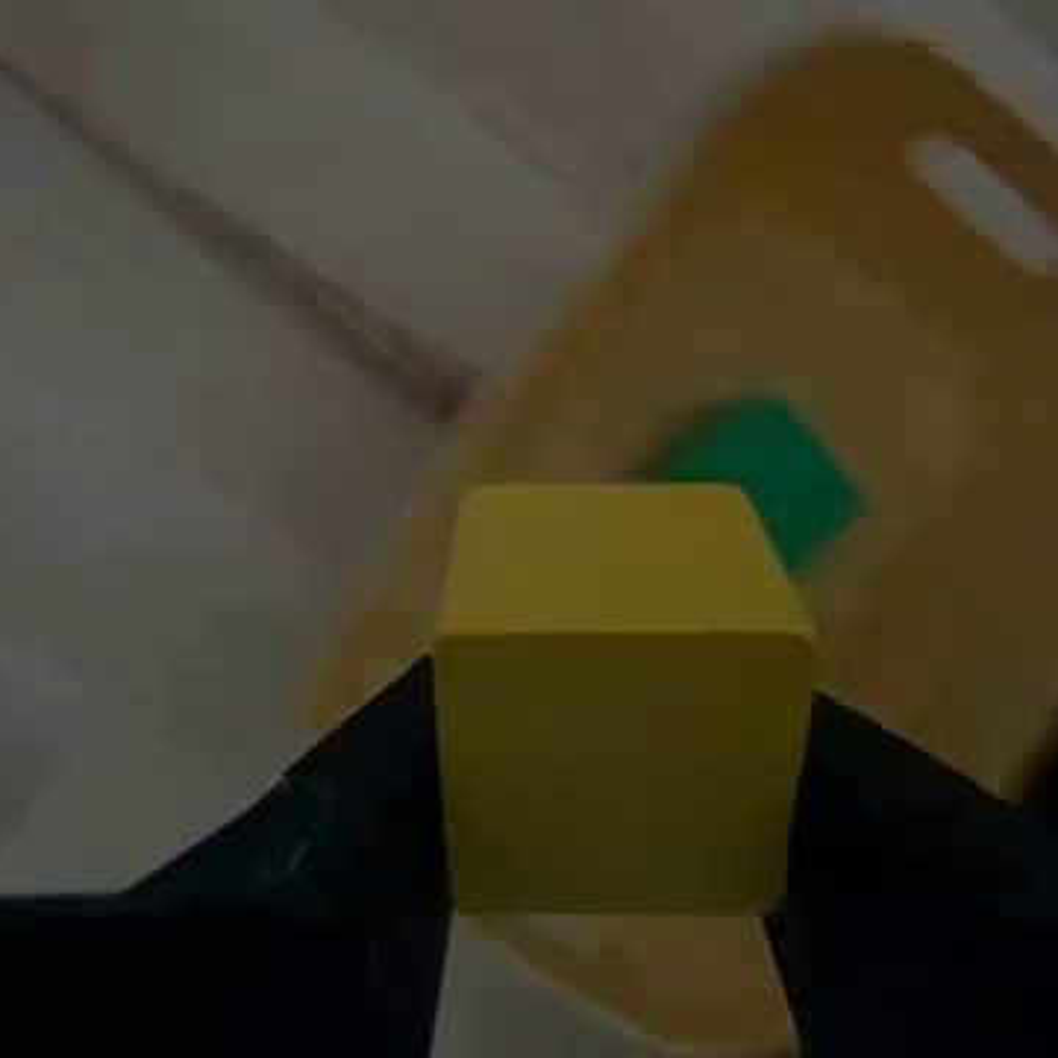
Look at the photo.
If this photo were printed as a transparency, would the yellow bin @ column 1035, row 324 appear on the left or right when viewed face-down?
1: left
2: right
1
Does the right side of the frame lie nearer to the yellow bin @ column 1035, row 324 than the left side does?
1: no
2: yes
2
